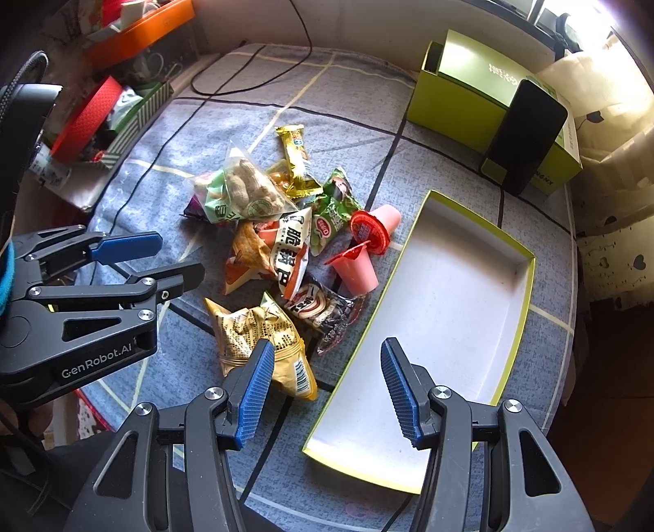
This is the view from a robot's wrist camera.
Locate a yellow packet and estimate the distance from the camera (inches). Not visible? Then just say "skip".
238,334, 7 in
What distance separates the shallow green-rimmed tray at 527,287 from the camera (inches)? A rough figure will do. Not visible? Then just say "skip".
8 in.
